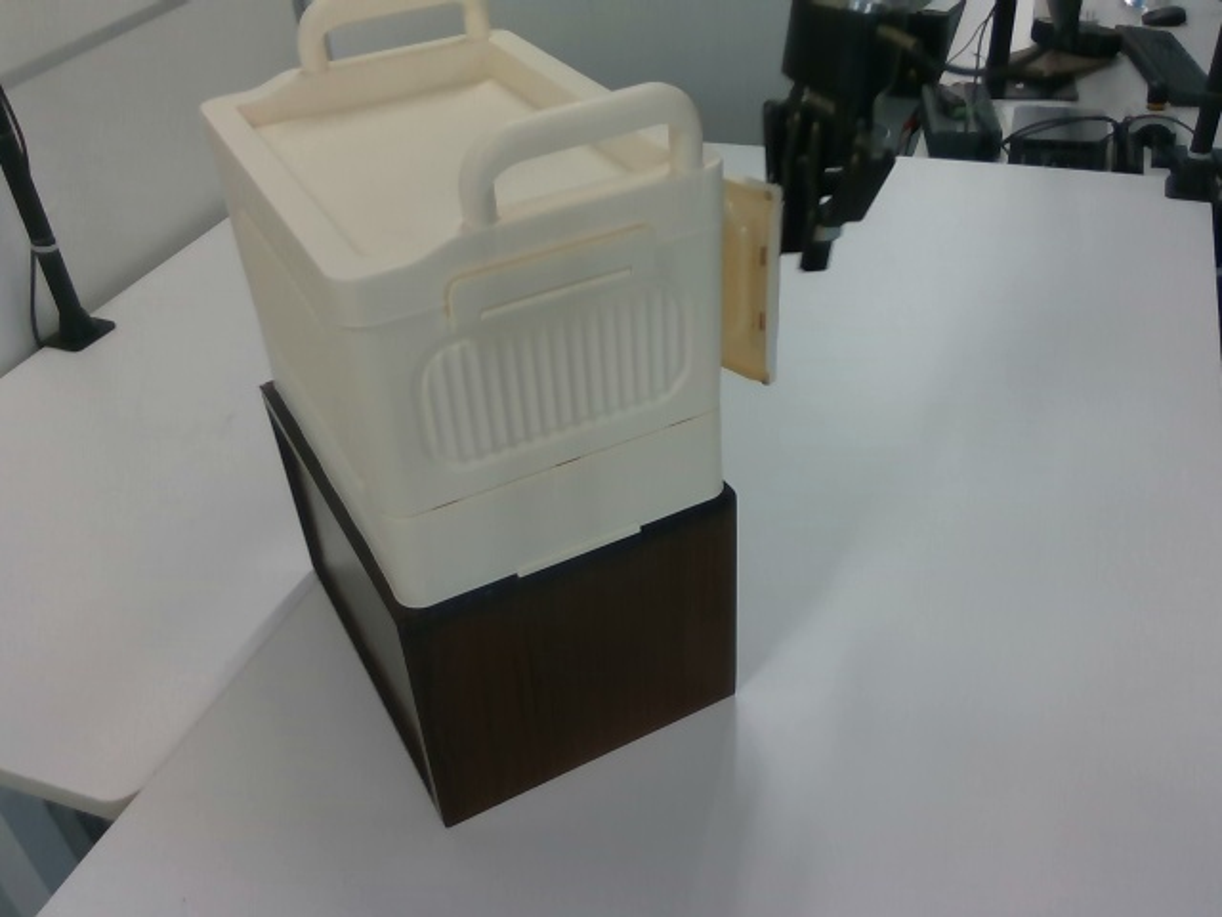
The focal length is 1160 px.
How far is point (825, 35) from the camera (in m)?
0.73
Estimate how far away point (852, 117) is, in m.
0.75
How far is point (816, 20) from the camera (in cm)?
73.2
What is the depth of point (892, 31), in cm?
73.2
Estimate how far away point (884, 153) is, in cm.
74.7
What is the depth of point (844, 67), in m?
0.74
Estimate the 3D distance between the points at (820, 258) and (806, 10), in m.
0.17
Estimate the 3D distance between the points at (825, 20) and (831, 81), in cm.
3.7
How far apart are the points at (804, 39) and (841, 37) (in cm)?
2.5
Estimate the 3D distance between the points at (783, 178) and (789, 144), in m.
0.03
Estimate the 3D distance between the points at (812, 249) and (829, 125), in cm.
8.7
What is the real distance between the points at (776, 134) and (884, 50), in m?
0.11
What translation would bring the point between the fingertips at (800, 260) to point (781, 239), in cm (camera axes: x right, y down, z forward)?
-1.4, -1.6, 0.2
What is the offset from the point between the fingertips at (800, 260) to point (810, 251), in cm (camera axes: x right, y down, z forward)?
0.3, -0.2, -2.5
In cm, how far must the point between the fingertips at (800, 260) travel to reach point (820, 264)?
2.6
